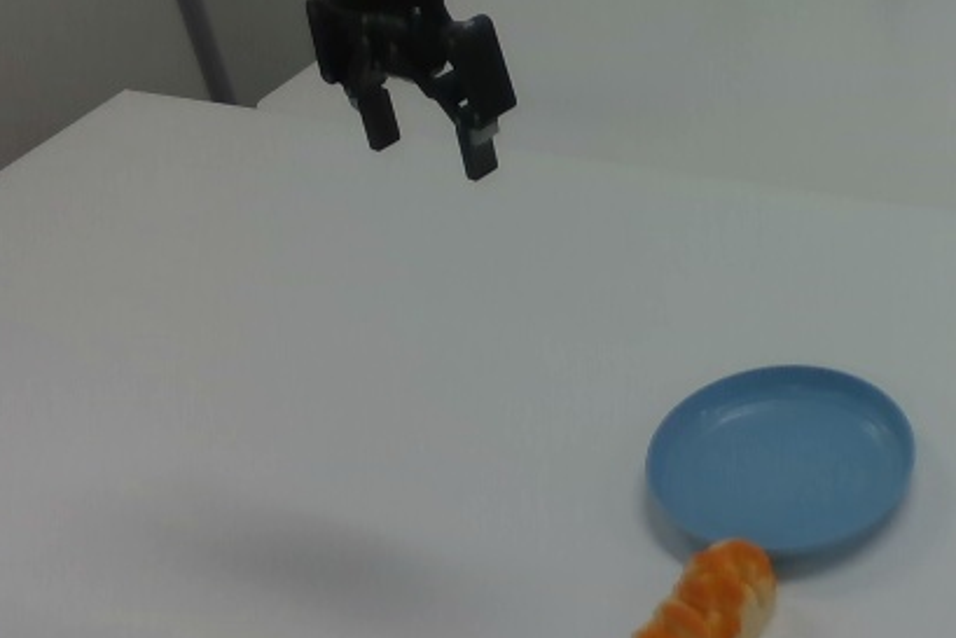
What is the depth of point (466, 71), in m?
0.82
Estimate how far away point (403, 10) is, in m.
0.83
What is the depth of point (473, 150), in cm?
86.4
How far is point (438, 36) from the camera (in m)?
0.83
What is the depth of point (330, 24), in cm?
88.7
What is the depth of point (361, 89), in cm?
89.9
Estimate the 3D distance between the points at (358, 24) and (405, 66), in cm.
4.7
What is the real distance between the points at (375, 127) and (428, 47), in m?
0.11
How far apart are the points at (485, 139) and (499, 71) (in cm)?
4.7
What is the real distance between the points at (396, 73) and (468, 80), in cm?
6.8
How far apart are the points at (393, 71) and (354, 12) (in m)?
0.06
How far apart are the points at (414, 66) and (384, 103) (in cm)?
8.9
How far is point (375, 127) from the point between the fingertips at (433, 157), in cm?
4.7
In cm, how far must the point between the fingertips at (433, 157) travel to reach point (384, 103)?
5.2
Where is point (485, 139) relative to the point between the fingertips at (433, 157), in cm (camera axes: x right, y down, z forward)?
3.9, -0.8, -4.7
